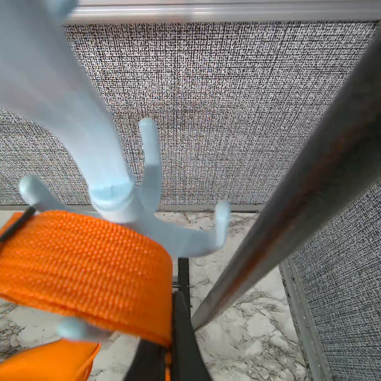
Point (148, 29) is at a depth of 29.9 centimetres.
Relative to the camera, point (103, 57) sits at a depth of 32.4 centimetres.
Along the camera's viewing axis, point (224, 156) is 52.0 centimetres out.
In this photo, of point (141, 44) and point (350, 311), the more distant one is point (350, 311).
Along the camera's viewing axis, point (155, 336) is 6.4 centimetres out.
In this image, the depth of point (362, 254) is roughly 41.4 centimetres.
